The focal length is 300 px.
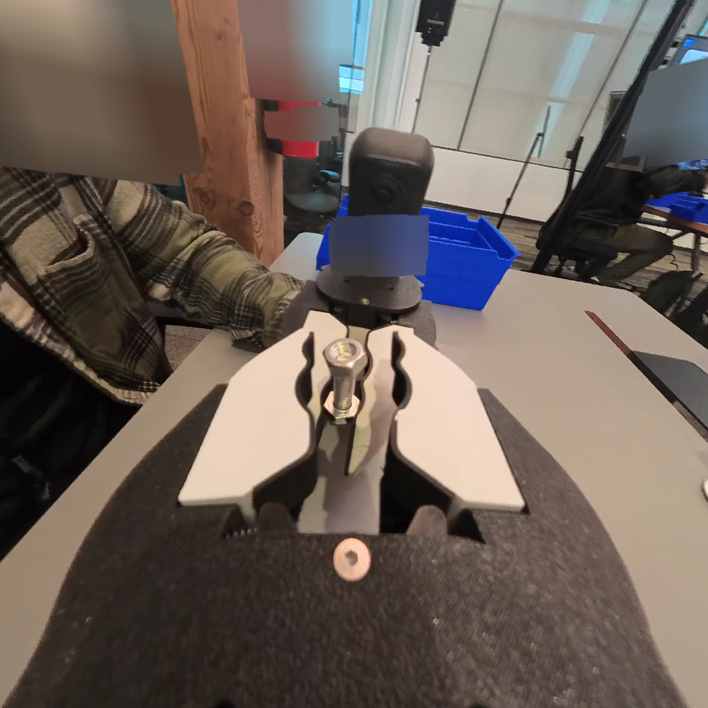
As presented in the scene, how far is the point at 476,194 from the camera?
4408mm

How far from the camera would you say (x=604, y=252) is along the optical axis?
203.9 centimetres

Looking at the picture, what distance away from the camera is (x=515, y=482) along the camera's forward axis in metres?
0.066

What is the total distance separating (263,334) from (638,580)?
1.218 feet

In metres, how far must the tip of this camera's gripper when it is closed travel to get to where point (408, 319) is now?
0.060

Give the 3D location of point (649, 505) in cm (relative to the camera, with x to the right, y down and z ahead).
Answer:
(25.8, 13.2, 25.9)

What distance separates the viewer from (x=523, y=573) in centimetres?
4.8

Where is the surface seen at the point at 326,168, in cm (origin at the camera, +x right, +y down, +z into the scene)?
(-22.6, -150.6, 240.9)

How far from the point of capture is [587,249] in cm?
203.5

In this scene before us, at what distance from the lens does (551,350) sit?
17.25 inches

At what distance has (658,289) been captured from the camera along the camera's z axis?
6.796 ft

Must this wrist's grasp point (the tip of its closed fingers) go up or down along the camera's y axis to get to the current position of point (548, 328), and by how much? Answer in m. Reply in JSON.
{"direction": "up", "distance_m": 0.033}

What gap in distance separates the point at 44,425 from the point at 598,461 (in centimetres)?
50.7

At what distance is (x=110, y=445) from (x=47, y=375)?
9.5 centimetres

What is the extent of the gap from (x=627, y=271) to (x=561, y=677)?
115.05 inches

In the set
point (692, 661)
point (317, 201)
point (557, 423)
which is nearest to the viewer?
point (692, 661)

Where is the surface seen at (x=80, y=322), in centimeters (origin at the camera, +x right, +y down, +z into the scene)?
(-25.5, -2.9, 27.6)

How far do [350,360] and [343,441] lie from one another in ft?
0.546

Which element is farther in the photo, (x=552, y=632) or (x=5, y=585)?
(x=5, y=585)

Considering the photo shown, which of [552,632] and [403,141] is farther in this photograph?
[403,141]

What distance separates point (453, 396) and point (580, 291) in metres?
0.723

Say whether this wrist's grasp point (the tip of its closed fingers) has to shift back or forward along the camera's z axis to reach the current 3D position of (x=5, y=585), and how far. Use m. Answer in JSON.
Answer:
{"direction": "forward", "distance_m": 0.024}

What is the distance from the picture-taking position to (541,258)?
1.197 meters

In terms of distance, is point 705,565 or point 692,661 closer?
point 692,661

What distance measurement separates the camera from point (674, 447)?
318mm

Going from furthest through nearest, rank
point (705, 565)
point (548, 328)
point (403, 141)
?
point (548, 328), point (705, 565), point (403, 141)

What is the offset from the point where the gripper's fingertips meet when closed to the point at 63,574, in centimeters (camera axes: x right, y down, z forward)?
(-17.1, 13.9, 3.1)
